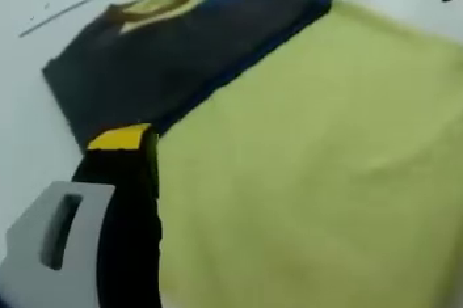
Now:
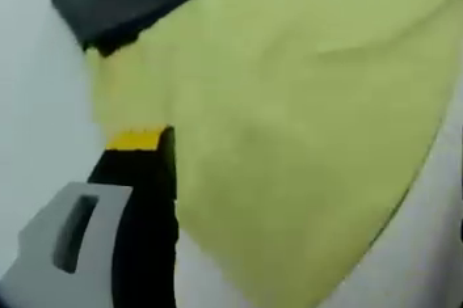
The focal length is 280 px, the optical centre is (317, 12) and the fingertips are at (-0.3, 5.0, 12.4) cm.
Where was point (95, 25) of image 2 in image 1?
[94, 120]
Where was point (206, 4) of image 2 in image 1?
[227, 106]
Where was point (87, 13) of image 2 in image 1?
[84, 101]
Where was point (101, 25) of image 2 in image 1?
[102, 121]
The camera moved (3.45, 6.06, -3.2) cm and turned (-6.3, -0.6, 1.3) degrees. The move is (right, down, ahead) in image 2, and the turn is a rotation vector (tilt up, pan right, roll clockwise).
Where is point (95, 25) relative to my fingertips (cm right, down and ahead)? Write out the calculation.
Match in image 1: (94, 120)
Lens distortion: too large to triangulate
Depth: about 19.0 cm
Right of the camera: about -19.8 cm
Down from the camera: about 1.2 cm
Offset = (right, down, depth) - fingertips = (-19.8, 1.2, 19.0) - (-0.3, 5.0, 12.4) = (-19.5, -3.8, 6.6) cm
Is that point where the fingertips would close? no
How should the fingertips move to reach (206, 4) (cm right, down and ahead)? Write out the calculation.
Match in image 1: (227, 106)
Lens distortion: too large to triangulate
Depth: about 24.1 cm
Right of the camera: about -10.1 cm
Down from the camera: about -0.7 cm
Offset = (right, down, depth) - fingertips = (-10.1, -0.7, 24.1) - (-0.3, 5.0, 12.4) = (-9.8, -5.7, 11.7) cm
Is that point where the fingertips would close? no
